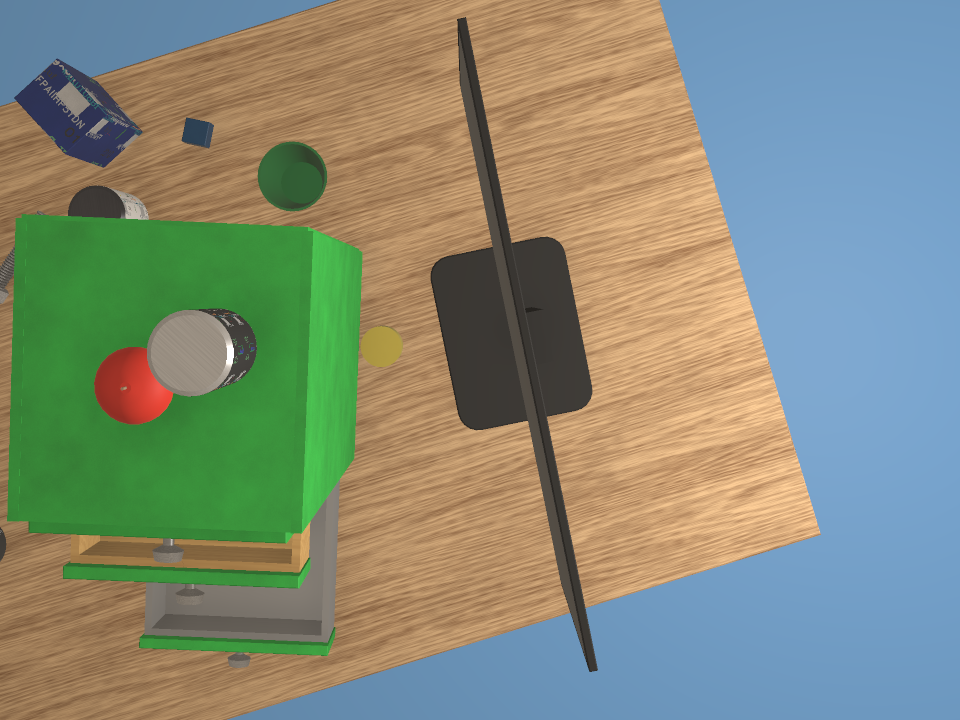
Input: the depth at the point at (131, 21), in metres? Round it.
Output: Approximately 2.5 m.
Input: how far away is the cylinder at pixel (381, 346) from the camera in this shot
Answer in metres. Round it.
Output: Depth: 1.6 m.
Input: How far back from the lens is the monitor at pixel (490, 341), in metres? Round it.
Output: The camera is 1.7 m from the monitor at pixel (490, 341).
Input: Let me know the depth of the cube at pixel (197, 132). Answer in metres. Round it.
Output: I'd say 1.6 m.
Input: how about the point at (213, 464), is it farther than 0.5 m from the camera
Reply YES or NO.
Output: YES
Input: Between the cylinder at pixel (381, 346) and the cube at pixel (197, 132), how far is it, in metres? Round it.
Output: Straight line: 0.3 m.
Input: Given the point at (449, 275) and the point at (337, 361), return the one closer to the camera.
Output: The point at (337, 361), by the look of it.
